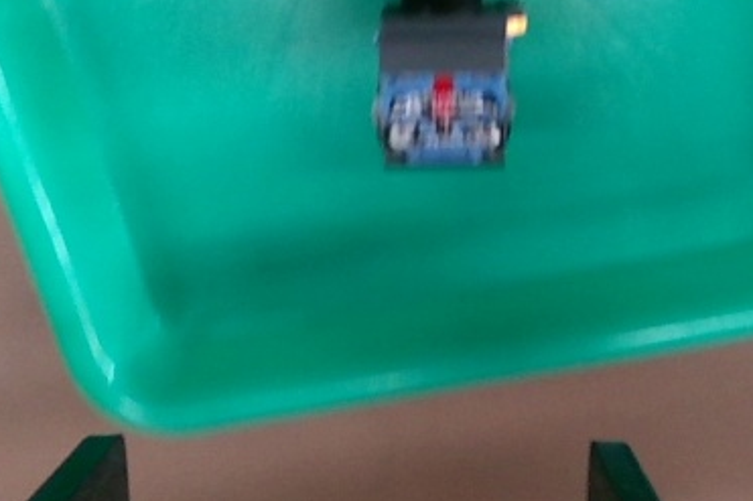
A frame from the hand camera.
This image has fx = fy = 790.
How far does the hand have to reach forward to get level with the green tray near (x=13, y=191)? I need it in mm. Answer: 60 mm
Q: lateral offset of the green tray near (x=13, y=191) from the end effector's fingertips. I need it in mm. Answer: 101 mm to the left
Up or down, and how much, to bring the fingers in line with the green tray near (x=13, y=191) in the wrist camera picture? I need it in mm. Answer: 49 mm up
